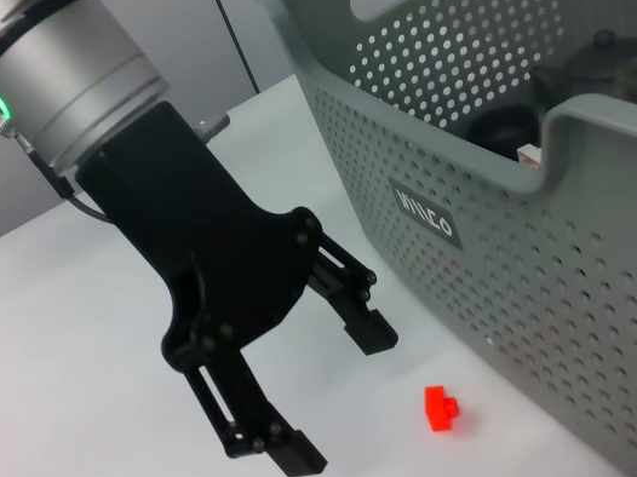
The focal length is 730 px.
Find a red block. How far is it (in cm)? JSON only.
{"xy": [440, 407], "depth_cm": 36.1}
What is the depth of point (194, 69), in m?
0.89
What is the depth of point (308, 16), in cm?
45.5
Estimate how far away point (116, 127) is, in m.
0.28
